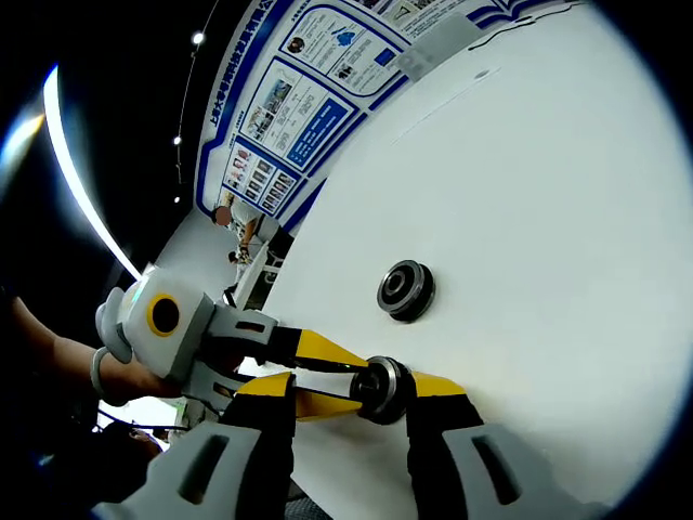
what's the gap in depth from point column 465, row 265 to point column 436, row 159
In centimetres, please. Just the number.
10
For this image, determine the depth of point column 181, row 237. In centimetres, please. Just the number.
363
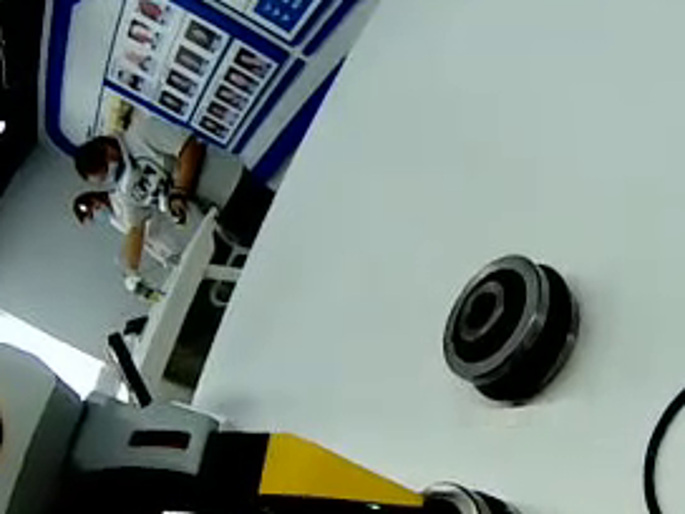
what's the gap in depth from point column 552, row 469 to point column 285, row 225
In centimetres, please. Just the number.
47
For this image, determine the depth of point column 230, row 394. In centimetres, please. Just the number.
46
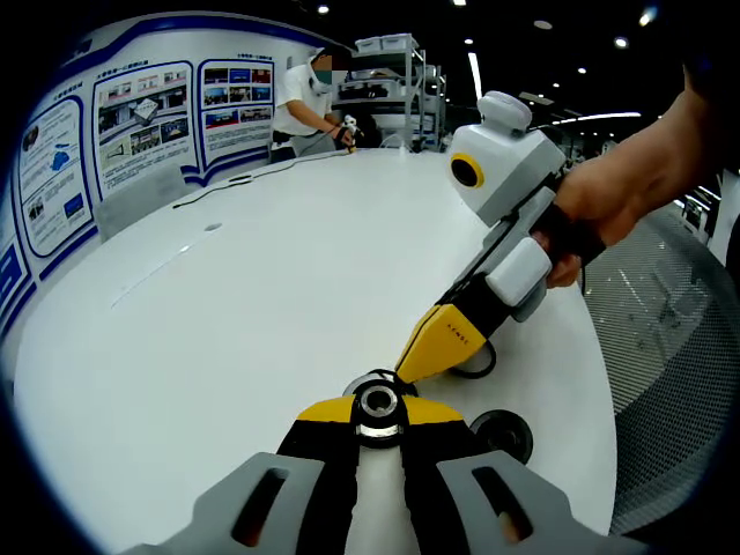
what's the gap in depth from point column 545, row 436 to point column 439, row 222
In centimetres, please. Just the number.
27
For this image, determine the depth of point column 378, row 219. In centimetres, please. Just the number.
38
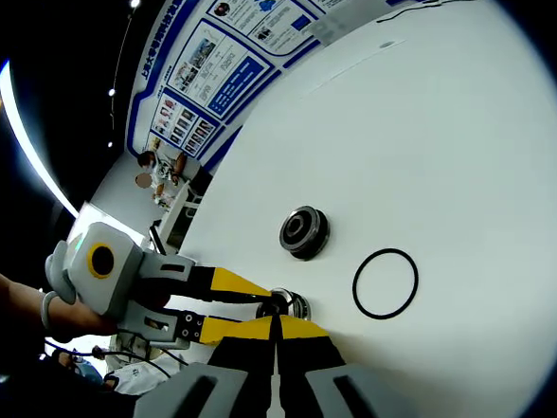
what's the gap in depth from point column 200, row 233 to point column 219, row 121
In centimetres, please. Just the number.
218
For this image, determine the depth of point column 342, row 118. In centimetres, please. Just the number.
25
